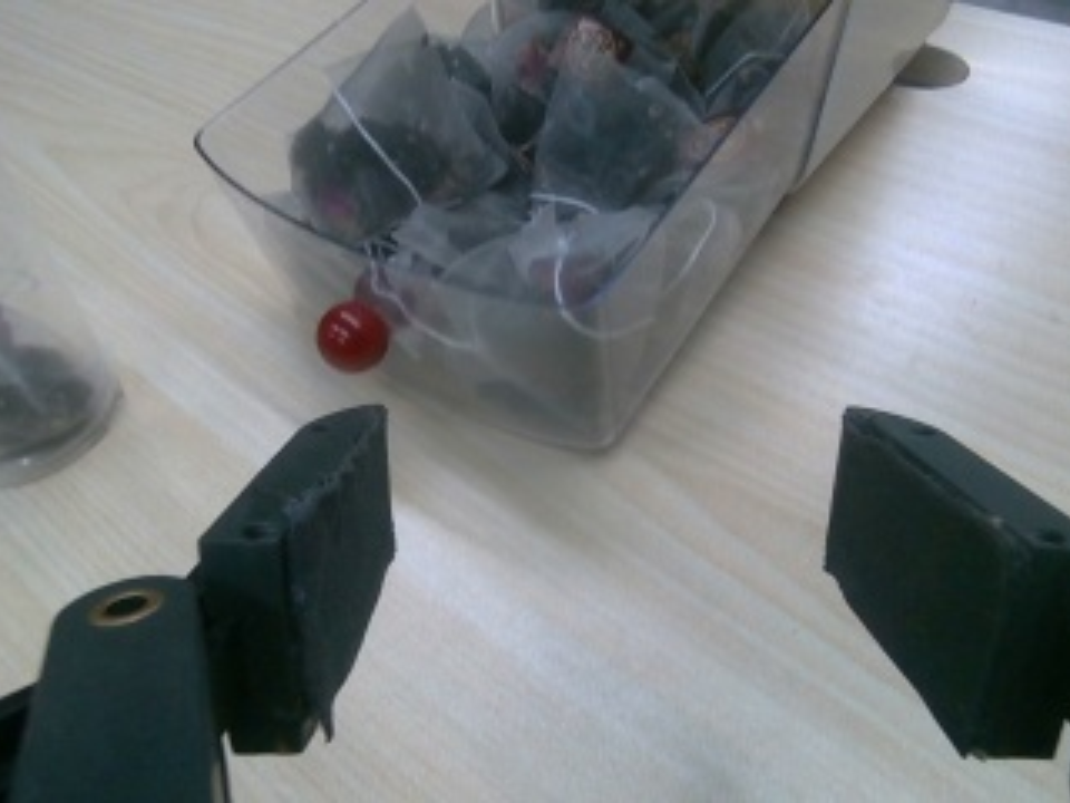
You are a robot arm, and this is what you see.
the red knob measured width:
17 mm.
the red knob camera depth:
172 mm.
